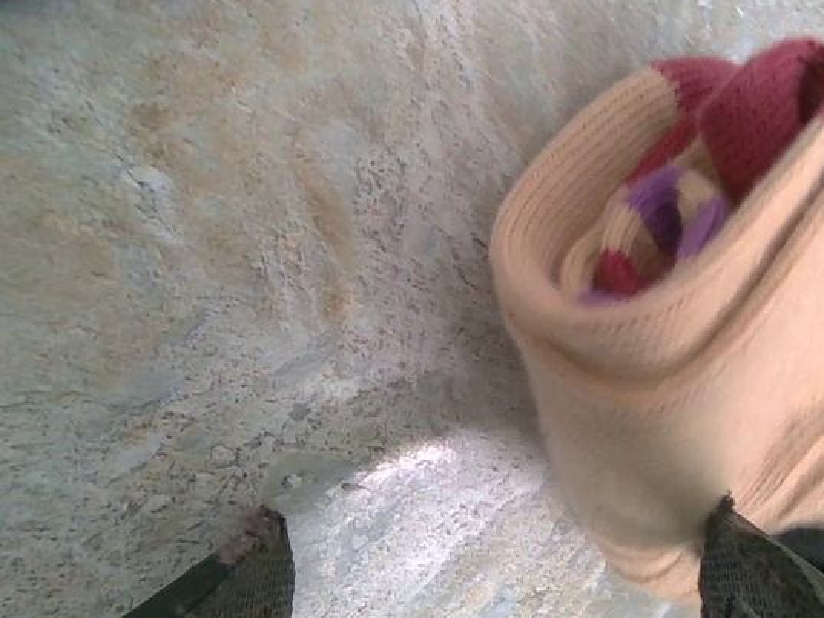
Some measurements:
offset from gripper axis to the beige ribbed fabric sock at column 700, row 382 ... Right: 2.7 cm, up: 3.1 cm
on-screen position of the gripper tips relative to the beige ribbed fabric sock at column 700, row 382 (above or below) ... Below
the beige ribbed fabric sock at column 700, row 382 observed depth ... 8.1 cm
